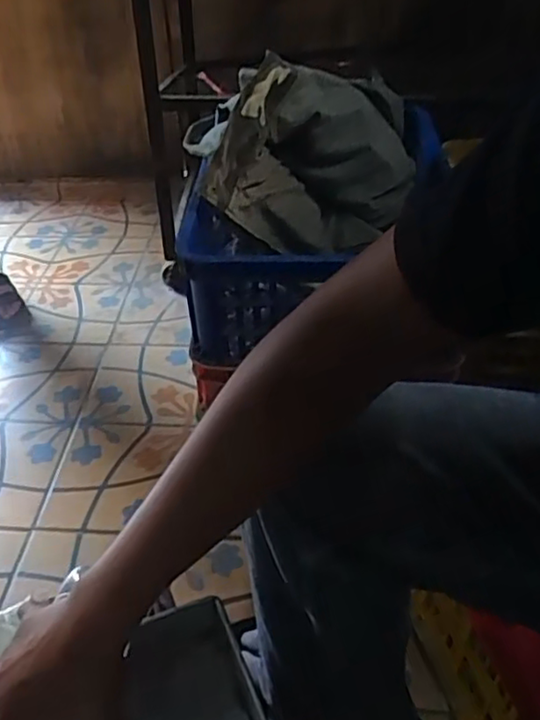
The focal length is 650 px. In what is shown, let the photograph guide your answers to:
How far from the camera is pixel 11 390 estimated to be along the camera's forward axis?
53.42 inches

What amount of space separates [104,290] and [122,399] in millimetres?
420

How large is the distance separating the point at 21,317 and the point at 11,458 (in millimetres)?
469

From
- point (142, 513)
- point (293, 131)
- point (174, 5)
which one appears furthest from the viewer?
point (174, 5)

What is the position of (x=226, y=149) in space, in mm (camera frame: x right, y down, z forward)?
(-63, -302, 918)

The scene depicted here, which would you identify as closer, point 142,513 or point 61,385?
point 142,513

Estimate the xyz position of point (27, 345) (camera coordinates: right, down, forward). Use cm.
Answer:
(-56.3, -3.4, 148.3)

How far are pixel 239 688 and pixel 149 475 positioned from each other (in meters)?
0.598

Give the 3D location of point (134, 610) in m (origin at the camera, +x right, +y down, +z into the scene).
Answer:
(-0.091, 0.168, 0.436)

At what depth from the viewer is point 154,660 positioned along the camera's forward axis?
2.001ft

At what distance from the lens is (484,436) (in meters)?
0.507

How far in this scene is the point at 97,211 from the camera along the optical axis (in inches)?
78.05

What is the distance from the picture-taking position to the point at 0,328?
152.7cm

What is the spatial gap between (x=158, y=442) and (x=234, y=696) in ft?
2.209

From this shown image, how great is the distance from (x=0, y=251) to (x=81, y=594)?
5.396 feet

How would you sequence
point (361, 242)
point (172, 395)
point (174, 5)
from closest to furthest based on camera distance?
point (361, 242)
point (172, 395)
point (174, 5)

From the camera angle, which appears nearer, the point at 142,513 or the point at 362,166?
the point at 142,513

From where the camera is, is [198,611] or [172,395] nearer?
[198,611]

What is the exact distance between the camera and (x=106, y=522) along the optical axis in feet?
3.579

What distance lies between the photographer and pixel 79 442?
124.1 centimetres

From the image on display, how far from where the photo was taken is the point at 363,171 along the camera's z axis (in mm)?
1035

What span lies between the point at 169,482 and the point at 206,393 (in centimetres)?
58.1

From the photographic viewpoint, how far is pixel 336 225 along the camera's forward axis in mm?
1065
